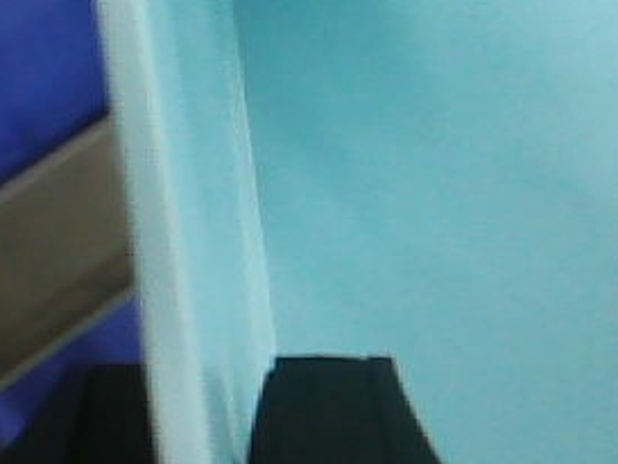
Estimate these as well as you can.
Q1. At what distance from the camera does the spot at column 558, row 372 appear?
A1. Roughly 0.177 m from the viewpoint.

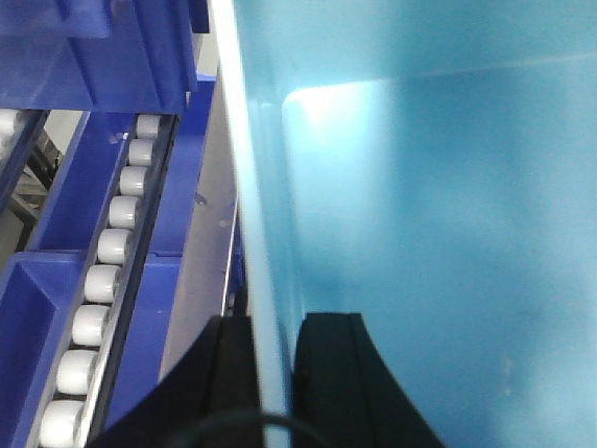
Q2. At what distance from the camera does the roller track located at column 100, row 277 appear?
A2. Roughly 0.409 m from the viewpoint.

